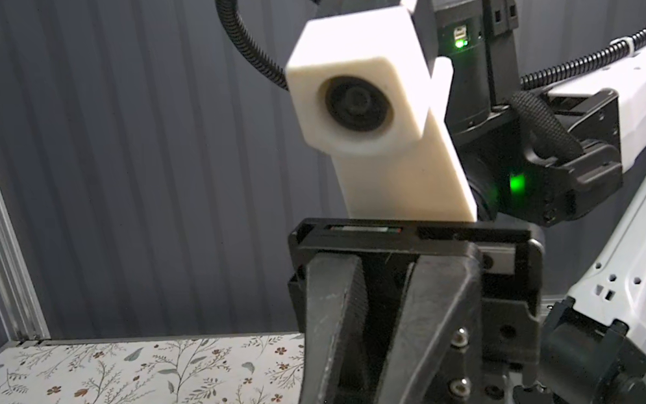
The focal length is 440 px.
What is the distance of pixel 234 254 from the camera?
704 mm

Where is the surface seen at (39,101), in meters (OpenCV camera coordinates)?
(-0.396, -0.128, 0.667)

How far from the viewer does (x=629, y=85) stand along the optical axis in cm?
25.9

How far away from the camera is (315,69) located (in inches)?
4.86

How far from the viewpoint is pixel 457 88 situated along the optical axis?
0.20 metres

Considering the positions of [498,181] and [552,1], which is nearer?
[498,181]

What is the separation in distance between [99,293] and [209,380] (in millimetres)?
294

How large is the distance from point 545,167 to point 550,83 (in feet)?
0.28

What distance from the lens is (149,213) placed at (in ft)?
2.29

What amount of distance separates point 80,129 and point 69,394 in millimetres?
343

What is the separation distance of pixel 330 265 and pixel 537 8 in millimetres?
564

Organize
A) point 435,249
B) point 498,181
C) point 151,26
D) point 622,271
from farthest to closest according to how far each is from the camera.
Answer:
point 151,26
point 622,271
point 498,181
point 435,249

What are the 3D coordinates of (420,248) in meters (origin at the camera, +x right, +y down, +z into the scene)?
(0.035, 0.016, 0.152)

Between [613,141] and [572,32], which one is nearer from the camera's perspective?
[613,141]

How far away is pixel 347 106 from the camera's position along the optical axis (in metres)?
0.13

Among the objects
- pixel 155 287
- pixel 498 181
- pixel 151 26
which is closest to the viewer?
pixel 498 181

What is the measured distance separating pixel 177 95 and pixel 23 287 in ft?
1.32

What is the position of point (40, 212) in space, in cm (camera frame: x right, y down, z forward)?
(-43.2, 1.9, 71.4)

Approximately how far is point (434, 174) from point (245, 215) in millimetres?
551

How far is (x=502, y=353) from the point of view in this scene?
163 mm

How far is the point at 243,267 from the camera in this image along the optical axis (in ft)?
2.32

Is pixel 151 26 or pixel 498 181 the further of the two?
pixel 151 26

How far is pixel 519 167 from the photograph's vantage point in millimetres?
236
